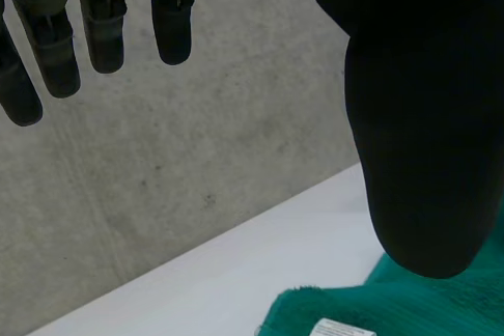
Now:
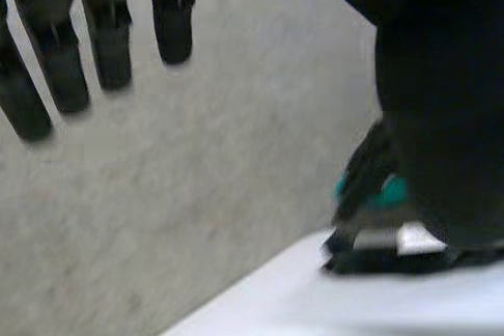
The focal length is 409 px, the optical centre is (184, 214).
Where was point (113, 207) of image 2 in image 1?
[197, 116]
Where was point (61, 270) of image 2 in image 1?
[152, 166]
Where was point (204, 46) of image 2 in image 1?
out of view
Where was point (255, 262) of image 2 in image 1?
[317, 177]
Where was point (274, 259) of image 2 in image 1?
[335, 176]
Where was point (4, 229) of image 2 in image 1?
[109, 128]
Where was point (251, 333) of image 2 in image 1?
[313, 227]
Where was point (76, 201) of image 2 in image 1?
[166, 108]
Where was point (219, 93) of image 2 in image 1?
[300, 12]
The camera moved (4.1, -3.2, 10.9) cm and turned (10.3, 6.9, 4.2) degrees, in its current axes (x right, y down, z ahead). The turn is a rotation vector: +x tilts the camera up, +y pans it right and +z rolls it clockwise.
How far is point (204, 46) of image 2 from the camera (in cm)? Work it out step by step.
In image 1: out of view, so can't triangulate
Depth by eye ~ 85.7 cm
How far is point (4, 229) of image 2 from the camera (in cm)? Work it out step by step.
In image 1: (109, 128)
Lens distortion: small
With the camera's turn undone = (109, 128) rotated by (-10.3, -6.9, -4.2) degrees = (55, 209)
Disparity in x = 55 - 4 = 51 px
Pixels from centre = 55 - 184 = -129 px
Depth = (focal length * move right - pixels from centre * move ahead) / disparity = (409 * 4.1 - (-129) * 10.9) / 51 = (1676.9 - (-1406.1)) / 51 = 3083 / 51 = 60.5 cm
